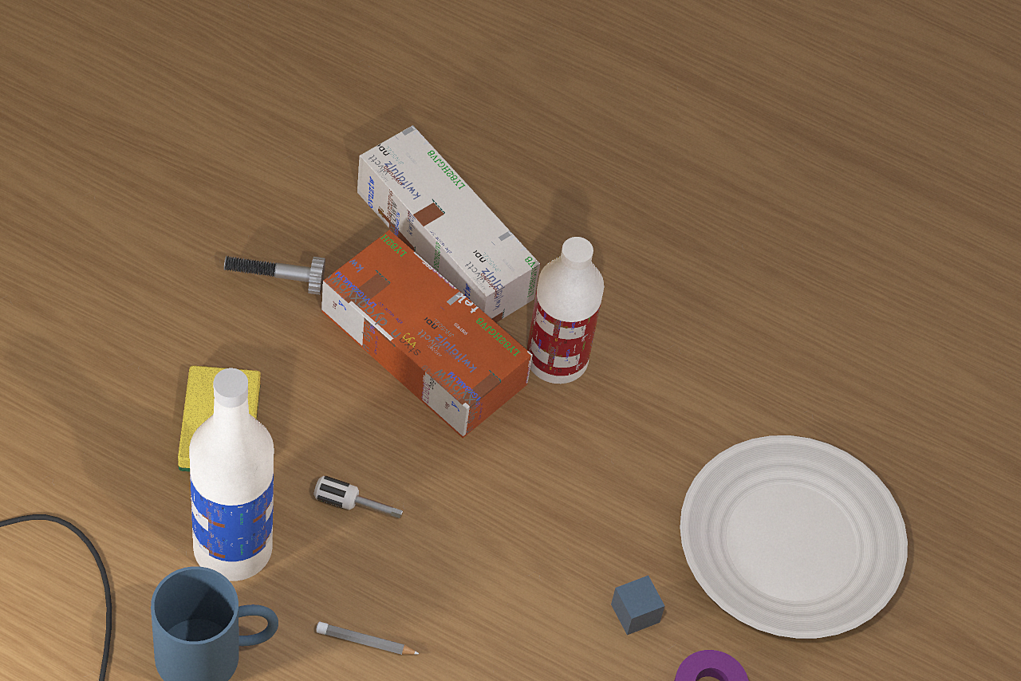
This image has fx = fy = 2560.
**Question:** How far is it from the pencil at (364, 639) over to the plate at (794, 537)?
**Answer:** 1.4 ft

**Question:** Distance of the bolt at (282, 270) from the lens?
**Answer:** 8.6 ft

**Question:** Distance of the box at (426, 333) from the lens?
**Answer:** 8.4 ft

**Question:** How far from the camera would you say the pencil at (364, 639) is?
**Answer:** 7.9 ft

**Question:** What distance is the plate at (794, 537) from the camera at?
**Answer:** 8.3 ft

